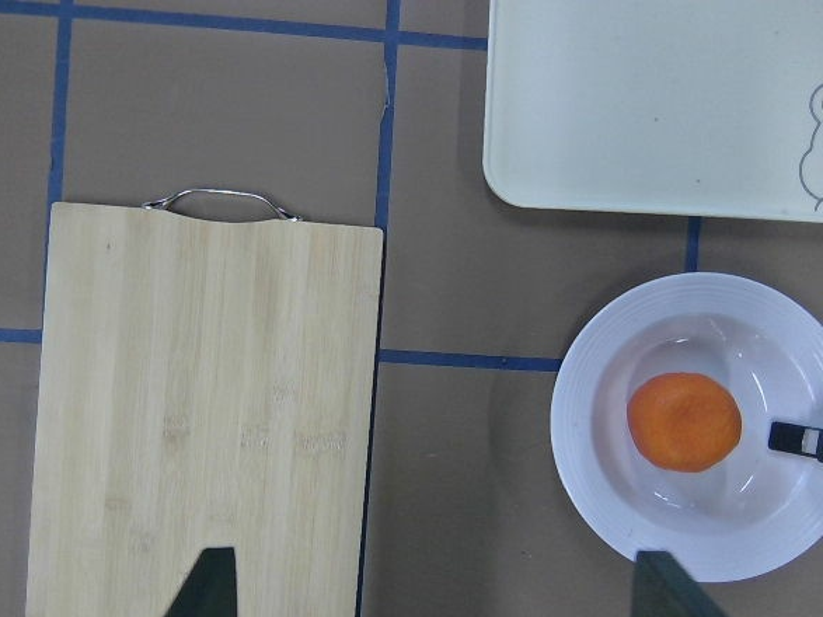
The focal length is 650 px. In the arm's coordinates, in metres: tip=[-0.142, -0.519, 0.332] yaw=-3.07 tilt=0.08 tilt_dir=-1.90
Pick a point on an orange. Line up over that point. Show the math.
Orange: at (684, 419)
Going straight down, the gripper lands at: (380, 400)
Offset right in the picture ~ 0.214 m
Offset up in the picture ~ -0.009 m
Picture right, in the arm's axes = (cos(yaw), sin(yaw)) = (cos(-3.07), sin(-3.07)) = (-0.997, -0.072)
Picture up, in the arm's axes = (-sin(yaw), cos(yaw)) = (0.072, -0.997)
Move = offset right * picture right + offset up * picture up = 0.214 * (-0.997, -0.072) + (-0.009) * (0.072, -0.997) = (-0.214, -0.006) m
New position = tip + move = (-0.142, -0.519) + (-0.214, -0.006) = (-0.356, -0.525) m
Length of the move = sqrt((-0.214)**2 + (-0.006)**2) = 0.214 m
Lined up to begin with (within 0.02 m)? 0.214 >= 0.02, so no
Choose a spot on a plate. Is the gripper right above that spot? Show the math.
Plate: at (736, 519)
Going straight down, the gripper lands at: (380, 400)
Offset right in the picture ~ 0.278 m
Offset up in the picture ~ -0.094 m
Picture right, in the arm's axes = (cos(yaw), sin(yaw)) = (cos(-3.07), sin(-3.07)) = (-0.997, -0.072)
Picture up, in the arm's axes = (-sin(yaw), cos(yaw)) = (0.072, -0.997)
Move = offset right * picture right + offset up * picture up = 0.278 * (-0.997, -0.072) + (-0.094) * (0.072, -0.997) = (-0.284, 0.074) m
New position = tip + move = (-0.142, -0.519) + (-0.284, 0.074) = (-0.426, -0.445) m
Length of the move = sqrt((-0.284)**2 + 0.074**2) = 0.293 m
Lined up (within 0.02 m)? 0.293 >= 0.02, so no
